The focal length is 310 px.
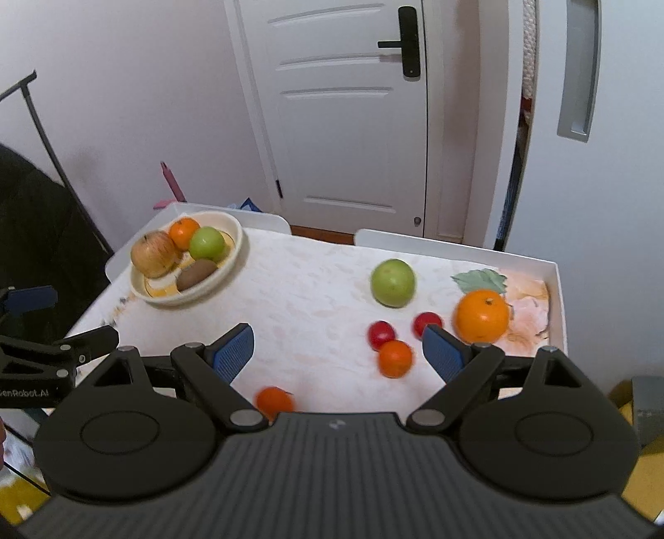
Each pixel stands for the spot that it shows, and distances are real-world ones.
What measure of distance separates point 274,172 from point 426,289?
1.33 m

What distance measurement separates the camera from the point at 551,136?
0.934 feet

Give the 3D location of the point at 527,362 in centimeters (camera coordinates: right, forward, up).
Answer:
(6.2, 8.1, -3.5)

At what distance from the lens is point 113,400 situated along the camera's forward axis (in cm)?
5.2

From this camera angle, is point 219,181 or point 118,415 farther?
point 219,181

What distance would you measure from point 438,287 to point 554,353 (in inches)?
11.51

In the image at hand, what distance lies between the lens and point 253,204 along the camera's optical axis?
150.0 cm

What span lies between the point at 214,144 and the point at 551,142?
1.22 m

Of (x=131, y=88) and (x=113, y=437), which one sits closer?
(x=113, y=437)

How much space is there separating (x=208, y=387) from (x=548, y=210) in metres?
0.44

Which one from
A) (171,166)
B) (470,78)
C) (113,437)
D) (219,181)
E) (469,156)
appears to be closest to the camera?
(113,437)

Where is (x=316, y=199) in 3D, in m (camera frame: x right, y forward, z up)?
(-0.093, 1.567, 0.287)

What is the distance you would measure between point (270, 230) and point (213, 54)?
1040 millimetres

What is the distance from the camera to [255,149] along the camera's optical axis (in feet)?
4.71

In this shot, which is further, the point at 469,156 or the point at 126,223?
the point at 469,156

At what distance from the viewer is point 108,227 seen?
2.612ft

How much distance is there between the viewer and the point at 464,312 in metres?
0.29

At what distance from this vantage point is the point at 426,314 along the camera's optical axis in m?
0.31

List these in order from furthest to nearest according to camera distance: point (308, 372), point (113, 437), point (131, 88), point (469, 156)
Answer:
1. point (469, 156)
2. point (131, 88)
3. point (308, 372)
4. point (113, 437)

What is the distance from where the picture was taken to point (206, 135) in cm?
112.7

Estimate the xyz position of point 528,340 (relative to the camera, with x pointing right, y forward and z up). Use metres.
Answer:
(0.213, 0.286, -0.094)

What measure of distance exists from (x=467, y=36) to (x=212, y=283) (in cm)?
106.4

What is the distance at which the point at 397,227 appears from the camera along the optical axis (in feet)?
4.88
